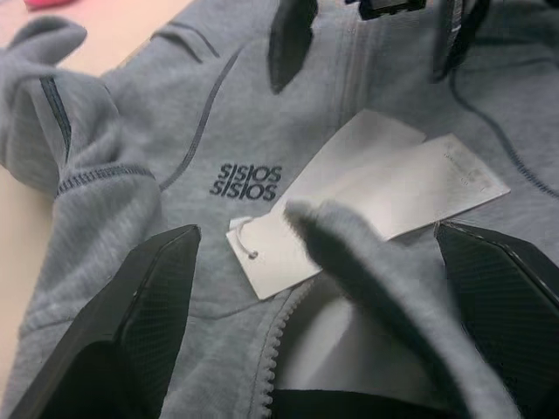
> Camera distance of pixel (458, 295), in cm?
8.6 cm
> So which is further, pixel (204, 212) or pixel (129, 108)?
Pixel (129, 108)
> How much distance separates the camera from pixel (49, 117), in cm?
15.2 cm
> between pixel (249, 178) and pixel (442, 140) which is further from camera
Pixel (249, 178)
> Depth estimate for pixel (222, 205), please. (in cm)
15.9 cm
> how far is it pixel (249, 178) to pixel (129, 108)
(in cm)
9.4 cm
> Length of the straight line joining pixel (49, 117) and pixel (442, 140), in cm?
17.2 cm
